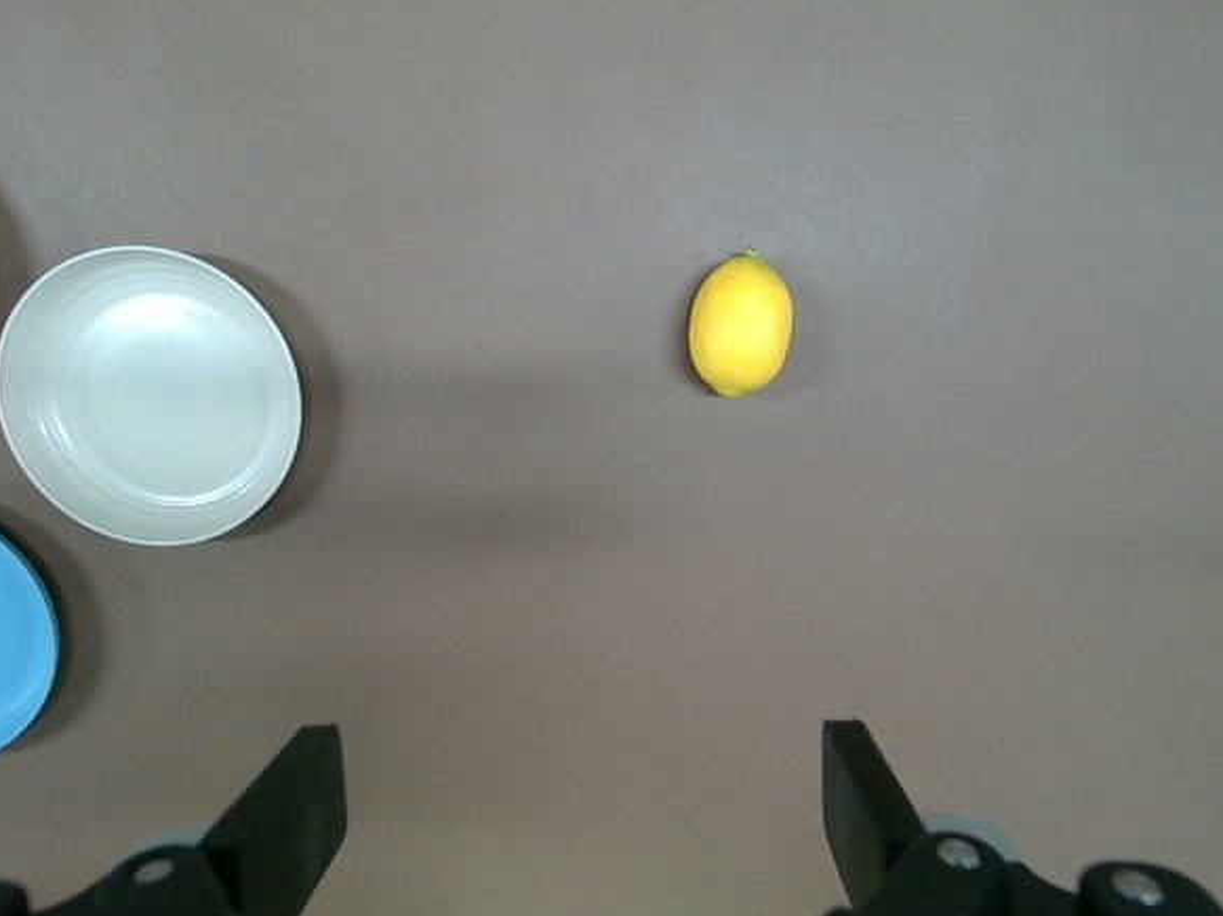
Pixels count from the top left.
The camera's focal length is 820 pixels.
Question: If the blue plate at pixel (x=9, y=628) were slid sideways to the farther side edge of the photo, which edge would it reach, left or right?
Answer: Right

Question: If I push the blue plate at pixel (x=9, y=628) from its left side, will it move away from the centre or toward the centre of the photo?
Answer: Toward the centre

